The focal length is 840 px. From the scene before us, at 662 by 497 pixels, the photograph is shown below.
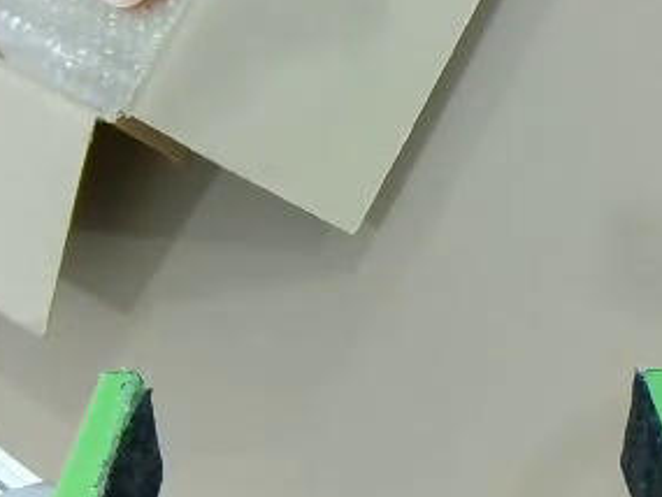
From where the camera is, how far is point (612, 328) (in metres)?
0.420

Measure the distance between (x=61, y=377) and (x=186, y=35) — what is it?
8.41 inches

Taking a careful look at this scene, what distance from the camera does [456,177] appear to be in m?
0.437

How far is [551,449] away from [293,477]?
0.446ft

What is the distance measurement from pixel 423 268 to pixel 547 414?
0.100 meters

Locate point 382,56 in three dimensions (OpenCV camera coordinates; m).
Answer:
(0.024, -0.094, 0.405)

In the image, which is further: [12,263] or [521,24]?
[521,24]

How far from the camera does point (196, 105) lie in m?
0.370

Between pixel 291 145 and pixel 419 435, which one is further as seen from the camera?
pixel 419 435

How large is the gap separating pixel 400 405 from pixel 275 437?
69 mm

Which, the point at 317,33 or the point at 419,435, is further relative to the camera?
the point at 419,435

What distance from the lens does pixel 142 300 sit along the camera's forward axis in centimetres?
45.7

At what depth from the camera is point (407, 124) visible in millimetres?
419

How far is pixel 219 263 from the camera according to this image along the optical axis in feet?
1.483

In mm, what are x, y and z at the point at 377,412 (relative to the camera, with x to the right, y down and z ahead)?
(23, 86, 434)

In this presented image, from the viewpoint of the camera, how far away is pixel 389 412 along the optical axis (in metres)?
0.433

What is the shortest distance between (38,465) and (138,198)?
0.542 ft

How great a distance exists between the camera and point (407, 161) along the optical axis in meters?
0.442

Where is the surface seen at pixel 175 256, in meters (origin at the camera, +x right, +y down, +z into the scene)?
(-0.085, 0.005, 0.456)

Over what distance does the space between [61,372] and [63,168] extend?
14.6 centimetres

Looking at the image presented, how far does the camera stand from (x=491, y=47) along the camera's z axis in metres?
0.440
